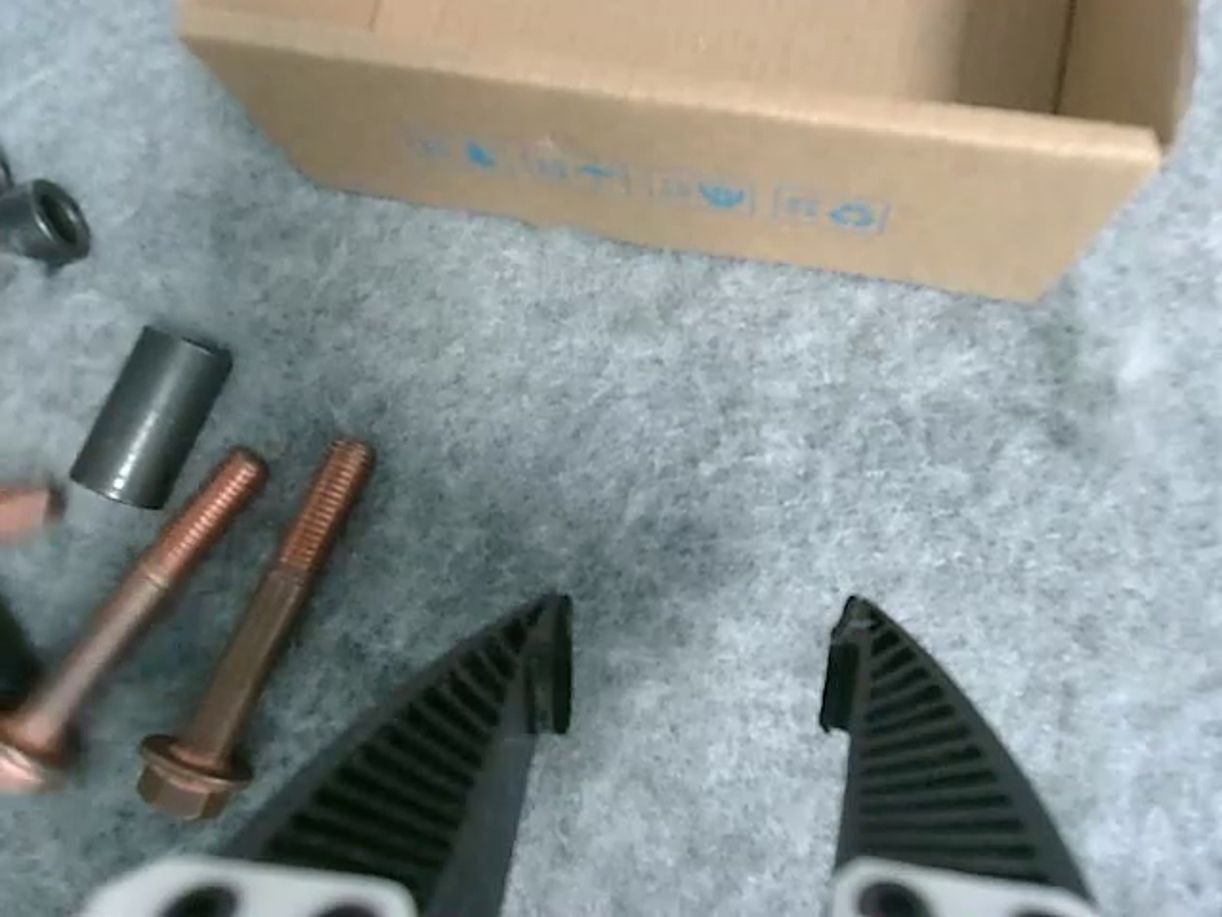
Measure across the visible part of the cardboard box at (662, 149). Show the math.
Actual size: about 15.1 cm
Edge pixels: (287, 149), (1165, 149)
Apparent size = 1165 - 287 = 878 px
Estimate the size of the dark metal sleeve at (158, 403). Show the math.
Actual size: about 3.4 cm
Edge pixels: (112, 497), (190, 340)
Apparent size = sqrt((190 - 112)^2 + (497 - 340)^2) = 175 px
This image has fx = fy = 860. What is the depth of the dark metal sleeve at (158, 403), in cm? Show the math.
Distance from the camera = focal length * actual size / apparent size = 860 * 3.4 / 175 = 16.7 cm
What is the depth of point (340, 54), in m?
0.134
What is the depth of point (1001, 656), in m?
0.154
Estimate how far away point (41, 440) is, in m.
0.182
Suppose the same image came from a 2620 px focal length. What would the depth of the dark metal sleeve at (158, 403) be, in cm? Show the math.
Distance from the camera = focal length * actual size / apparent size = 2620 * 3.4 / 175 = 50.9 cm
